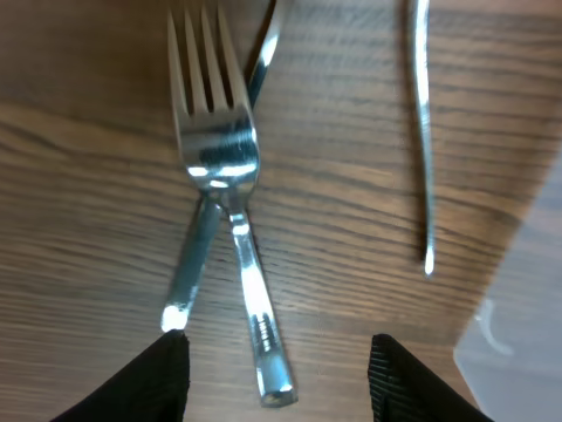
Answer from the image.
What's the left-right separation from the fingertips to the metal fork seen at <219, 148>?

left 2.0 centimetres

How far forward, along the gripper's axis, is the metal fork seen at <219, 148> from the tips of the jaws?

5.4 centimetres

